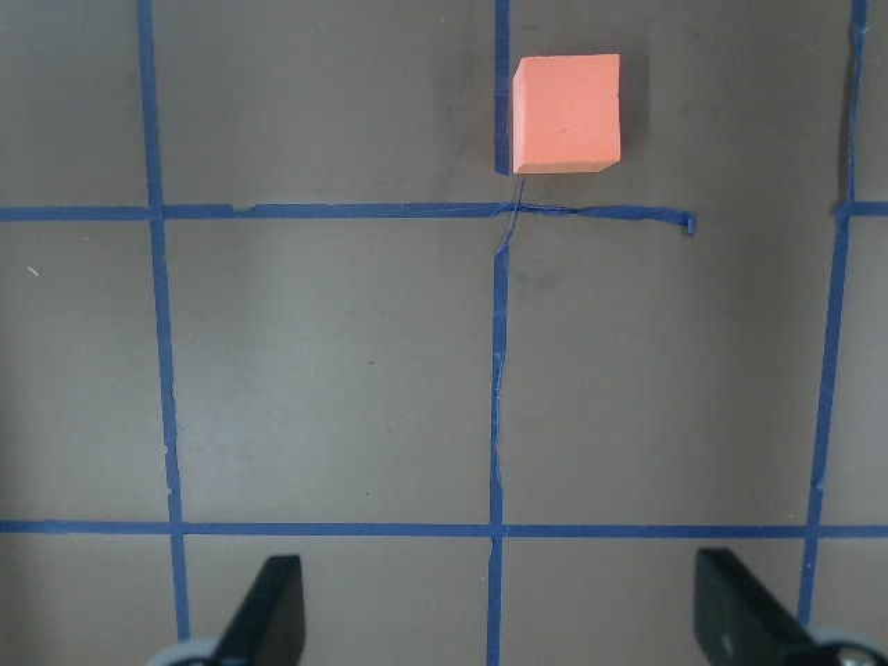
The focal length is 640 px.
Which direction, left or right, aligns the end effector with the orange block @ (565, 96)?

right

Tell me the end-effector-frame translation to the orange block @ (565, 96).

0.056 m right / 0.175 m up / 0.242 m forward

